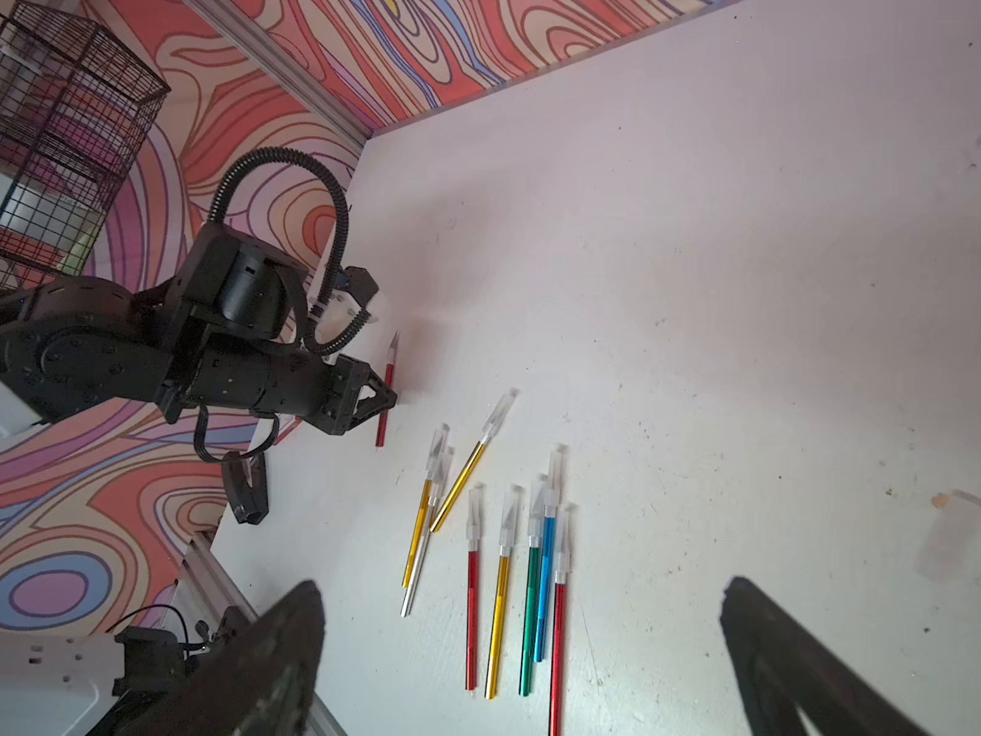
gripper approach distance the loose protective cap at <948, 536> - 9 cm
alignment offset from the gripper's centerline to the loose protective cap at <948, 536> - 21 cm right, 8 cm down
